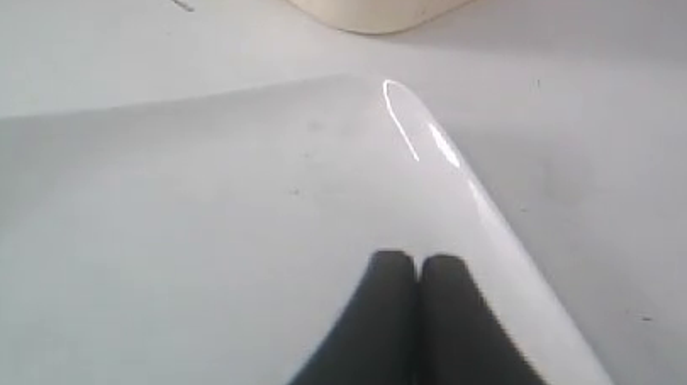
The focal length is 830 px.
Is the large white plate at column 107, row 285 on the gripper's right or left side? Left.
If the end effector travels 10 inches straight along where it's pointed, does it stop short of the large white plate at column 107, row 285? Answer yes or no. No.
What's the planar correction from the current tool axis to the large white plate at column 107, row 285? 4.4 inches left, then 4.2 inches down.
